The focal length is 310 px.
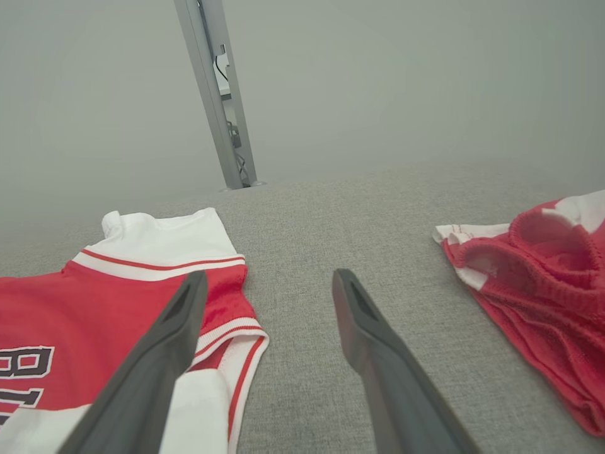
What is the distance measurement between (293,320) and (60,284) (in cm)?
19.9

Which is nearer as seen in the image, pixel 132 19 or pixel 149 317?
pixel 149 317

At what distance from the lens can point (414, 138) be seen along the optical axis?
0.692 metres

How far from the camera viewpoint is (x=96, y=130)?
59.7 cm

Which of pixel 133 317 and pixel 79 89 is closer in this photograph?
pixel 133 317

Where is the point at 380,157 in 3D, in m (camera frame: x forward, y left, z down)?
(0.705, -0.164, -0.149)

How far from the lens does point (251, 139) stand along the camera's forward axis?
65.5 centimetres

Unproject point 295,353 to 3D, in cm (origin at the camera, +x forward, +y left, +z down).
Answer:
(17.8, 0.4, 7.4)

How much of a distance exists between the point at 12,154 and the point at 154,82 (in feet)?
1.145

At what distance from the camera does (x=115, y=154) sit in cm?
62.4

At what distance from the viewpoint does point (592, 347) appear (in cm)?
15.6

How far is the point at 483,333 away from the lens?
186mm

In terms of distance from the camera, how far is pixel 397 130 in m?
0.680

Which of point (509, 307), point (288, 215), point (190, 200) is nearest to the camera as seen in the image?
point (509, 307)

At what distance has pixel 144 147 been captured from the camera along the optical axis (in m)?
0.627

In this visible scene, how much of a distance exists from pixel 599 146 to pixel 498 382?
83.6cm

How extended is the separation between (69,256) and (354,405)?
31.3 cm

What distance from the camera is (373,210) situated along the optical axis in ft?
1.001

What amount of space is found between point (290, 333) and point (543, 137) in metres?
0.780

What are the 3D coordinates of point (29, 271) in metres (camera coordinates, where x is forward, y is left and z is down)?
(0.283, 0.278, 0.044)

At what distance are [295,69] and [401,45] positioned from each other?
0.192 metres

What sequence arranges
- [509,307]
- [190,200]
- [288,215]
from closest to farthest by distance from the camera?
[509,307] < [288,215] < [190,200]

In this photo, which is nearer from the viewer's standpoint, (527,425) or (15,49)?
(527,425)
